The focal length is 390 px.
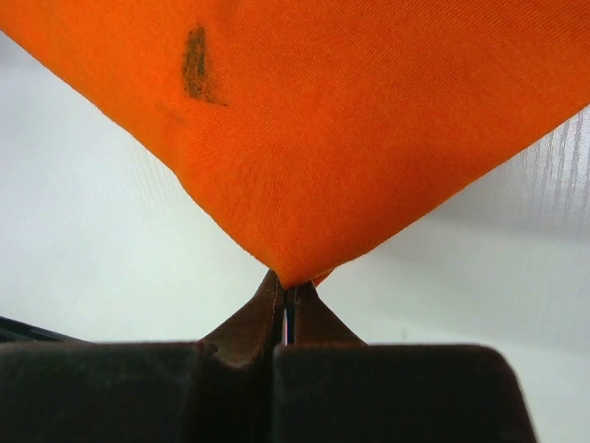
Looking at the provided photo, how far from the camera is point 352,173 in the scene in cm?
12.1

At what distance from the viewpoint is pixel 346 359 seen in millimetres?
33

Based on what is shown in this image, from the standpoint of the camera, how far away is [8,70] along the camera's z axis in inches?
8.66

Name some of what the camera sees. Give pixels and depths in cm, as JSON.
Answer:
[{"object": "orange t-shirt", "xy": [384, 99], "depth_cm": 11.9}]

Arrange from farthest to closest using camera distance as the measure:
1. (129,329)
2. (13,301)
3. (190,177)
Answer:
(13,301) > (129,329) > (190,177)

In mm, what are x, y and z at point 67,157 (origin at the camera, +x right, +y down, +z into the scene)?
(-136, -38, 236)

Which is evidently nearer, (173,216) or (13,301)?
(173,216)

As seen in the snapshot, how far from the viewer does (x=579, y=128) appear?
12.7cm

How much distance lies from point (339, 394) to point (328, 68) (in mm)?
110

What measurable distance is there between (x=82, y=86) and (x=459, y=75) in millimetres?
139

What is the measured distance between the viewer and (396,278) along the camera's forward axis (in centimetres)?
18.6

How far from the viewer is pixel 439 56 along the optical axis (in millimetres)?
112

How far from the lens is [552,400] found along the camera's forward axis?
18.5cm

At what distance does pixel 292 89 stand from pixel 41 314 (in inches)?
13.75

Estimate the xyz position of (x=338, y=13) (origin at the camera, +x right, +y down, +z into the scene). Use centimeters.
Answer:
(1.3, -6.3, 11.8)

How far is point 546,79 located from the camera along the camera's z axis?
10.8 cm

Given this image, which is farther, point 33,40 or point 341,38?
point 33,40

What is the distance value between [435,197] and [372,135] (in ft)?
0.097
